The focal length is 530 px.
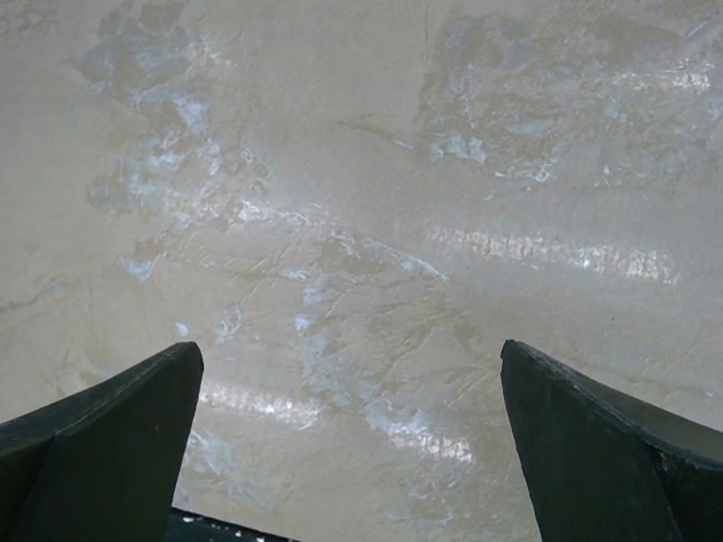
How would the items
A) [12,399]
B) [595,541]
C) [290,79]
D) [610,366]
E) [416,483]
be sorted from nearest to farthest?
[595,541] < [610,366] < [416,483] < [290,79] < [12,399]

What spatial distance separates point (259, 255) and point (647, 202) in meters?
0.203

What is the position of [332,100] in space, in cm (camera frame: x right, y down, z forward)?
(-1.6, -9.4, 29.4)

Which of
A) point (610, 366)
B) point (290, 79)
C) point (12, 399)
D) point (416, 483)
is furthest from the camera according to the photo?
point (12, 399)

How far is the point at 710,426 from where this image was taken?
9.58 inches

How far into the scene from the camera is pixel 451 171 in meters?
0.277

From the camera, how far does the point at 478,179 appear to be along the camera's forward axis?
0.274 metres

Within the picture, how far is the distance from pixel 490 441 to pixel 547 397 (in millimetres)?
164

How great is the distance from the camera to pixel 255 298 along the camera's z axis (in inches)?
11.84

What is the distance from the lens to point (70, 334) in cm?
33.1

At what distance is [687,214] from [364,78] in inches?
6.95

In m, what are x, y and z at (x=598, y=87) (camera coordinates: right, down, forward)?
(0.116, -0.090, 0.262)

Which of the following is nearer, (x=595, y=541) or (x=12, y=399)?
(x=595, y=541)

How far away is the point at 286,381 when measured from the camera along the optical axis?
29.4 centimetres

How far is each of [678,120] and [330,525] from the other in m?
0.273

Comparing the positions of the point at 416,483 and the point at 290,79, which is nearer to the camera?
the point at 416,483

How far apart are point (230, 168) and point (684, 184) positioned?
23.8 centimetres

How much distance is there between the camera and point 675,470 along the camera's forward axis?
0.069 meters

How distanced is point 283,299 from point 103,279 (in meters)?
0.122

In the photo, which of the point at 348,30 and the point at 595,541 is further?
the point at 348,30

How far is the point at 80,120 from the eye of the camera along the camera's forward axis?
1.099 feet

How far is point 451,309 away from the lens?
27.4 centimetres

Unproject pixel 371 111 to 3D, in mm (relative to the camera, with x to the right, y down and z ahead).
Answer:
(5, -87, 289)
